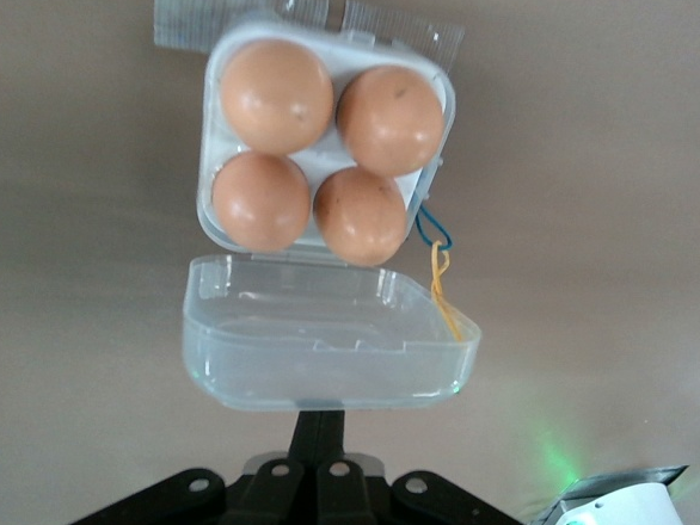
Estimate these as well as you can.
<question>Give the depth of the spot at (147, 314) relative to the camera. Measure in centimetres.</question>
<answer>28.0 centimetres</answer>
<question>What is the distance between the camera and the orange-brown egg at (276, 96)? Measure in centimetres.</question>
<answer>16.1 centimetres</answer>
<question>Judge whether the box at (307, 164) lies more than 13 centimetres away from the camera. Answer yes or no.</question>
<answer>yes</answer>
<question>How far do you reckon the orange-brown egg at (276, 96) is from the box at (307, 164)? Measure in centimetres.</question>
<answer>4.4 centimetres</answer>
